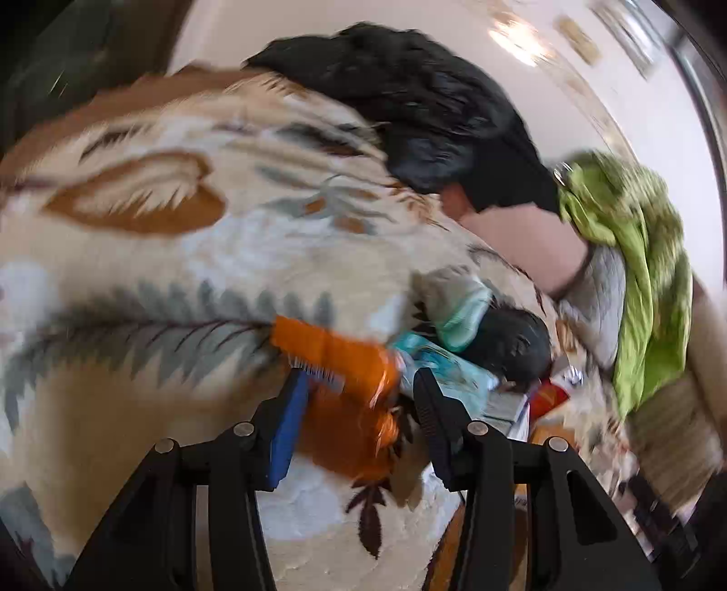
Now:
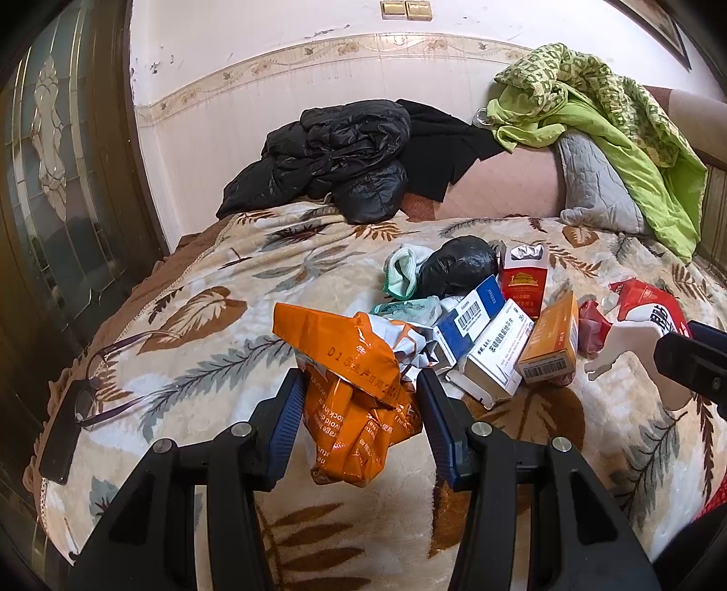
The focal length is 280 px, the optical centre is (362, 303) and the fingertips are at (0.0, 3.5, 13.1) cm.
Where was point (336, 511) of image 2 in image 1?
out of view
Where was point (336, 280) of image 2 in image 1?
[376, 262]
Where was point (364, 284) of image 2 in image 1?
[399, 283]
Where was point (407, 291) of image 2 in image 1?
[458, 341]
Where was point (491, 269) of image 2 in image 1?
[541, 371]
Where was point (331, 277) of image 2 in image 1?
[371, 253]
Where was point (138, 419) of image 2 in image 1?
[0, 365]
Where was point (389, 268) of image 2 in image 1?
[462, 304]
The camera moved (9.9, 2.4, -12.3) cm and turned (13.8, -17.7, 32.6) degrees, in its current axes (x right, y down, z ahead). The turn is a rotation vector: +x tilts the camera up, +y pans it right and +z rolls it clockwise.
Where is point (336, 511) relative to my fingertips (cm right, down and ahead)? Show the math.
Match in image 1: out of view, so can't triangulate
Depth by eye ≈ 13.7 cm
Right of the camera ≈ -1.6 cm
Down from the camera ≈ 12.8 cm
From the fingertips = (right, down, depth) - fingertips = (-1.6, 12.8, 13.7) - (0.0, 3.5, 13.1) = (-1.6, 9.3, 0.6) cm
Would closing now pinch that exact spot? no
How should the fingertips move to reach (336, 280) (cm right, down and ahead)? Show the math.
Match in image 1: (376, 262)
Lens distortion: small
With the camera's turn undone = (376, 262) rotated by (-13.8, 17.7, -32.6) degrees = (455, 300)
Parallax in x = 455 - 336 = 119 px
Pixels from centre = 455 - 362 = 93 px
Depth = (focal length * move right - pixels from centre * move ahead) / parallax = (280 * 9.9 - 93 * (-12.3)) / 119 = (2772 - (-1143.9)) / 119 = 3915.9 / 119 = 32.9 cm
Right of the camera = (x - centre x) * depth / focal length = (336 - 362) * 32.9 / 280 = -3.1 cm
Down from the camera = (y - centre y) * depth / focal length = (280 - 303) * 32.9 / 280 = -2.7 cm
From the fingertips = (right, down, depth) - fingertips = (-3.1, -2.7, 32.9) - (0.0, 3.5, 13.1) = (-3.1, -6.2, 19.8) cm
Would closing now pinch that exact spot? no
